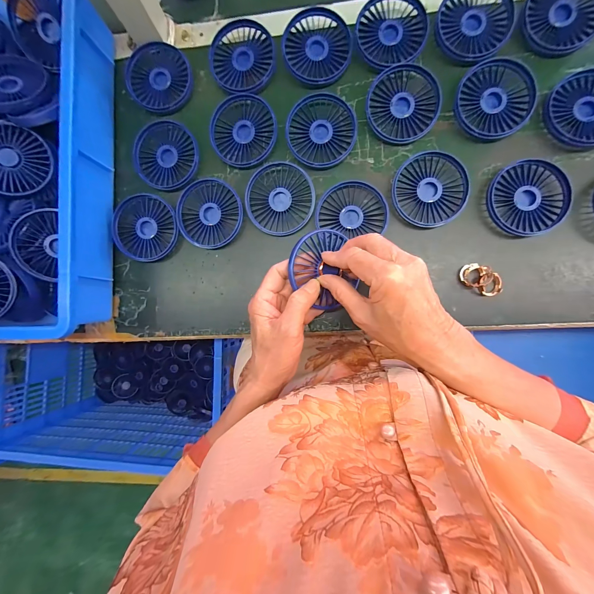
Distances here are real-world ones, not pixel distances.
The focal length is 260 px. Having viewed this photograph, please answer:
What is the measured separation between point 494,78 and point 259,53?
0.291m

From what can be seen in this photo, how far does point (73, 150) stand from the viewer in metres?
0.295

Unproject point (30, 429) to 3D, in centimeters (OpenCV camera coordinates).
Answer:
(-81.7, 40.6, 80.3)

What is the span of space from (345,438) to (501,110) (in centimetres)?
40.5

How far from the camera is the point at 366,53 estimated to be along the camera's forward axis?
12.90 inches

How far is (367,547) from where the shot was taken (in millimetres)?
134

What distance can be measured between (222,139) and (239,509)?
0.391 metres

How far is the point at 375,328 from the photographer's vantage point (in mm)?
237

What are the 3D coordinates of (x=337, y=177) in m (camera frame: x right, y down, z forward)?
(0.052, -0.156, 0.343)

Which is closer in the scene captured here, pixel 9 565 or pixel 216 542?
pixel 216 542

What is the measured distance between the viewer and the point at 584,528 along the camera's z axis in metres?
0.135

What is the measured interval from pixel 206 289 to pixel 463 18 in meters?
0.460

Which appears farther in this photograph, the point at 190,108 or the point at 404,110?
the point at 190,108

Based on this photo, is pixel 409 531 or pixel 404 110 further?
pixel 404 110

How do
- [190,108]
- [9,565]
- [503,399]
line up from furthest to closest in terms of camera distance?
[9,565] → [190,108] → [503,399]

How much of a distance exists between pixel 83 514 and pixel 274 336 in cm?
157.9

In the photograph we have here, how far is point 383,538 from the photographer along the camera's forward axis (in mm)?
137

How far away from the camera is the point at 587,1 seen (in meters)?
0.302

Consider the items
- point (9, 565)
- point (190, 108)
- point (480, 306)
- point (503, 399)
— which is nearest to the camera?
point (503, 399)

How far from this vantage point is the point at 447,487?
0.531 ft

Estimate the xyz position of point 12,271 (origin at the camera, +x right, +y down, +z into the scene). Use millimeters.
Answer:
(-338, -30, 312)

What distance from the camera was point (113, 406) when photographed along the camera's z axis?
3.159ft

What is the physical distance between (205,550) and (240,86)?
468mm
